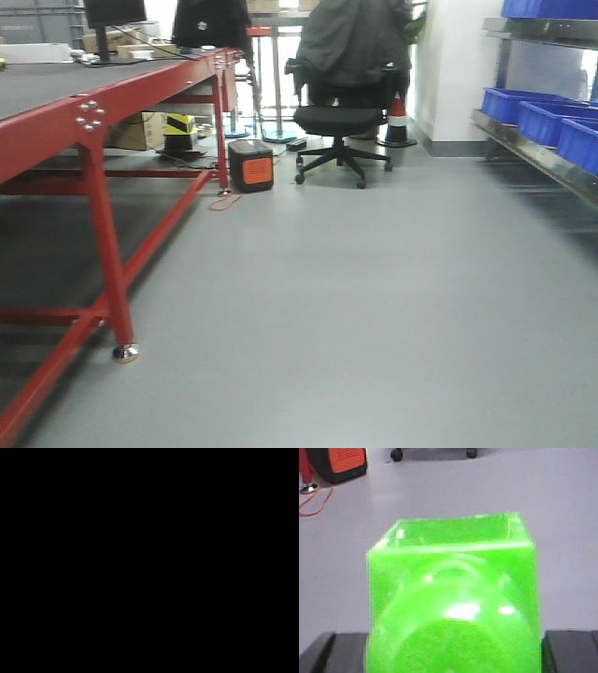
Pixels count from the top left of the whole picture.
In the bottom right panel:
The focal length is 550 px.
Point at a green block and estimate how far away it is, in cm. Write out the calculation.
Pixel: (450, 603)
Edges: (364, 664), (542, 656)
Apparent span = sqrt((542 - 364)^2 + (664 - 656)^2) = 178 px
Physical span ≈ 3.0 cm
Distance from the camera = focal length * physical span / apparent span = 550 * 3.0 / 178 = 9.3 cm
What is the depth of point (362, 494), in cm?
252.7
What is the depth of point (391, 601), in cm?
9.6
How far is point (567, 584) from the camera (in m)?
1.89
